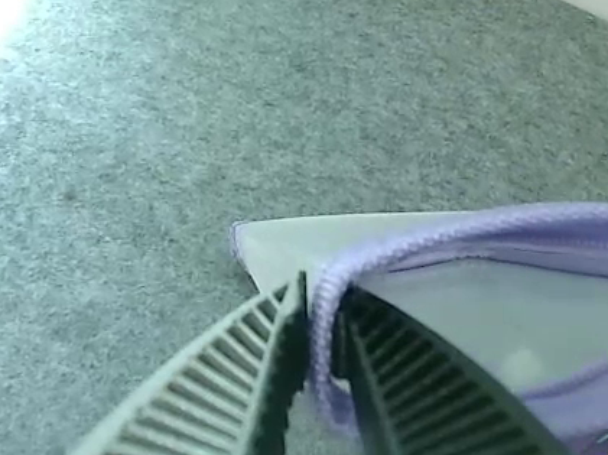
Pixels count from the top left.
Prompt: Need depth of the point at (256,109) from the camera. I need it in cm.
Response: 36.7cm

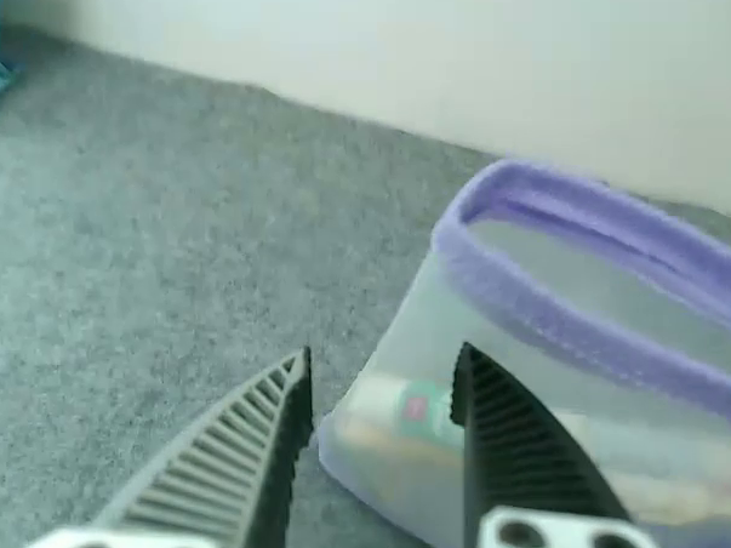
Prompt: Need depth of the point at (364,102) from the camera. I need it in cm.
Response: 47.0cm

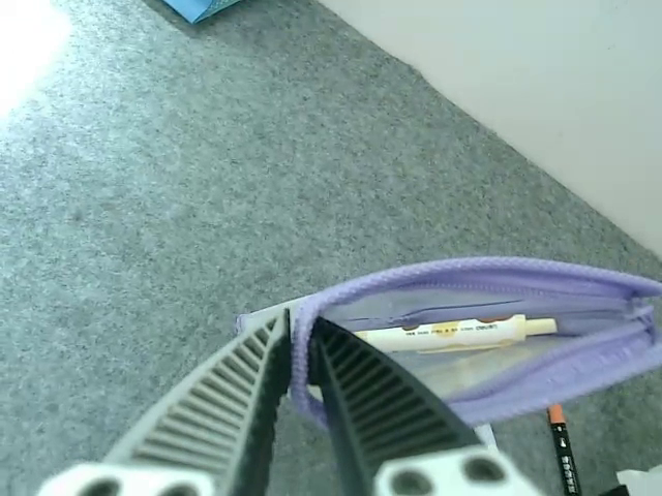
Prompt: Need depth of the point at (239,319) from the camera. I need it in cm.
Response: 30.9cm

